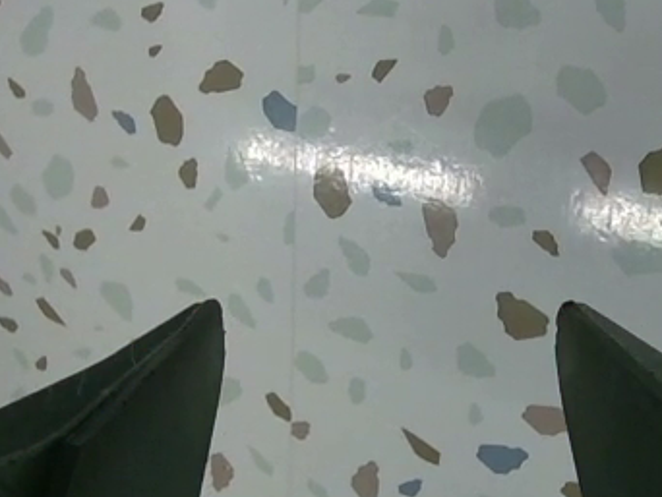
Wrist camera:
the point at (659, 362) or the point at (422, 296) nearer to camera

the point at (659, 362)

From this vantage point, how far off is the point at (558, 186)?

~22.9 centimetres

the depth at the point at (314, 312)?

~28.8 centimetres

